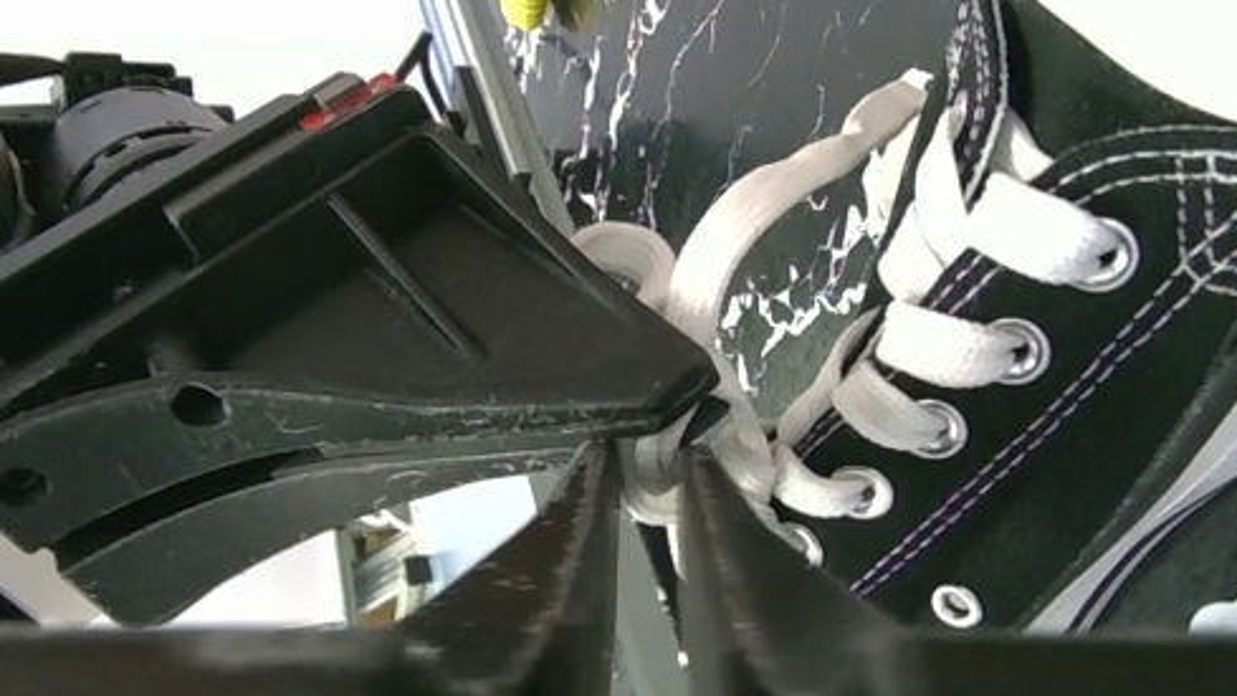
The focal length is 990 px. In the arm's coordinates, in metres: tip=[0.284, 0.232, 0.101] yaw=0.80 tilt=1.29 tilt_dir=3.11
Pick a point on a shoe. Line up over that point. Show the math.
Shoe: at (1167, 188)
Spot straight below the gripper: (802, 440)
Gap right in the picture ≈ 0.053 m
Gap up in the picture ≈ 0.037 m
Picture right, in the arm's axes = (cos(yaw), sin(yaw)) = (cos(0.80), sin(0.80)) = (0.697, 0.717)
Picture up, in the arm's axes = (-sin(yaw), cos(yaw)) = (-0.717, 0.697)
Move = gap right · picture right + gap up · picture up = 0.053 · (0.697, 0.717) + 0.037 · (-0.717, 0.697) = (0.010, 0.064) m
New position = tip + move = (0.284, 0.232) + (0.010, 0.064) = (0.294, 0.296) m
Distance to move = √(0.010² + 0.064²) = 0.065 m
Already lined up (within 0.02 m)? 0.065 ≥ 0.02, so no
